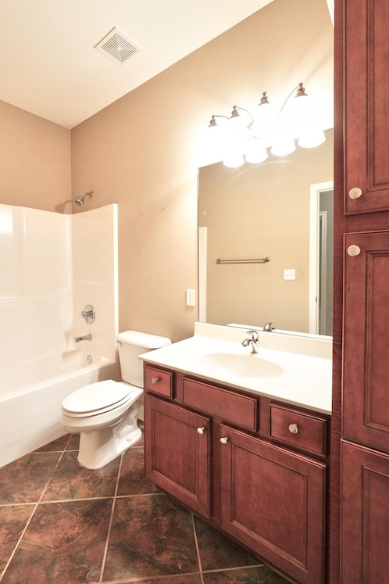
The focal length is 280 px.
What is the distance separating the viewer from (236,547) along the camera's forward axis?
134 cm

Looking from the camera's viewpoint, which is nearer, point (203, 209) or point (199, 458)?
point (199, 458)

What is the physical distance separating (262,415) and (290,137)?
1378mm

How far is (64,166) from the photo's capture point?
2713 millimetres

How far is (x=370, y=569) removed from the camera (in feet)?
2.93

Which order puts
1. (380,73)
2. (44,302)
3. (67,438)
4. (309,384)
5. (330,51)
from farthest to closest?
1. (44,302)
2. (67,438)
3. (330,51)
4. (309,384)
5. (380,73)

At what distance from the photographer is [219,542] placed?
53.4 inches

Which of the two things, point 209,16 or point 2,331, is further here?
point 2,331

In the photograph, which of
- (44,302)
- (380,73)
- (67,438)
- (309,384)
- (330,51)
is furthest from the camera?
(44,302)

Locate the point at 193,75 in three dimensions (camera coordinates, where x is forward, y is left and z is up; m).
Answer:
(1.84, 0.01, 1.49)

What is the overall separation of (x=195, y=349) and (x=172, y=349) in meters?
0.14

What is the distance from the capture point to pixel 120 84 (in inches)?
82.3

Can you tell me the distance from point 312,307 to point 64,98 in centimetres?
256

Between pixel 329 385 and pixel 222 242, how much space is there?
1010 mm

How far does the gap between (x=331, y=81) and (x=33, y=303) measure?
2.66 meters

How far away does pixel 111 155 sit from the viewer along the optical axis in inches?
93.1

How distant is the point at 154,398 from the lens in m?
1.44

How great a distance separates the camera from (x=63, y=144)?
2.69 m

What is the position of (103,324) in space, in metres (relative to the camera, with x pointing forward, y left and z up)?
(2.49, 0.83, -0.29)

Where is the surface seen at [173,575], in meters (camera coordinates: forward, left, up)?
(1.20, 0.10, -1.16)

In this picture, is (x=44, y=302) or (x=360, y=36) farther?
(x=44, y=302)

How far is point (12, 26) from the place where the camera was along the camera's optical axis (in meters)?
1.56

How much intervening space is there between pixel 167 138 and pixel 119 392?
6.00 feet
